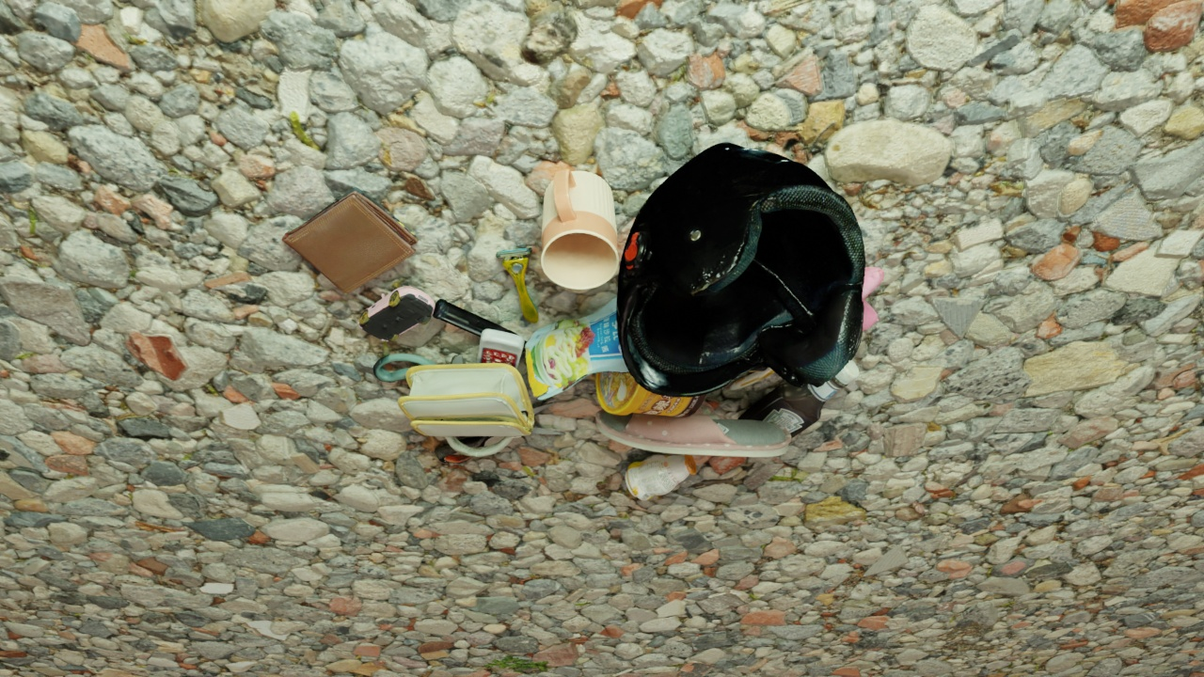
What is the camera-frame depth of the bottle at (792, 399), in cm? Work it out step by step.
Opposite edges: (739, 419), (858, 367)
Actual span parallel to the image plane ≈ 18.5 cm
Span in the image = sqrt((858 - 739)^2 + (419 - 367)^2) = 130 px
Focal length ≈ 860 px
Distance from the camera = focal length * actual span / span in the image = 860 * 18.5 / 130 = 122.4 cm
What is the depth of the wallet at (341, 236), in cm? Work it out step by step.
Opposite edges: (283, 237), (416, 243)
Actual span parallel to the image plane ≈ 15.3 cm
Span in the image = sqrt((416 - 283)^2 + (243 - 237)^2) = 133 px
Distance from the camera = focal length * actual span / span in the image = 860 * 15.3 / 133 = 98.9 cm
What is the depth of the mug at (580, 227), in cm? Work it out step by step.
Opposite edges: (583, 171), (578, 291)
Actual span parallel to the image plane ≈ 13.0 cm
Span in the image = sqrt((583 - 578)^2 + (291 - 171)^2) = 120 px
Distance from the camera = focal length * actual span / span in the image = 860 * 13.0 / 120 = 93.2 cm
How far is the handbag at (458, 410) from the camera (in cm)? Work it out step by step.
Opposite edges: (400, 407), (533, 407)
Actual span parallel to the image plane ≈ 18.0 cm
Span in the image = 533 - 400 = 133 px
Distance from the camera = focal length * actual span / span in the image = 860 * 18.0 / 133 = 116.4 cm
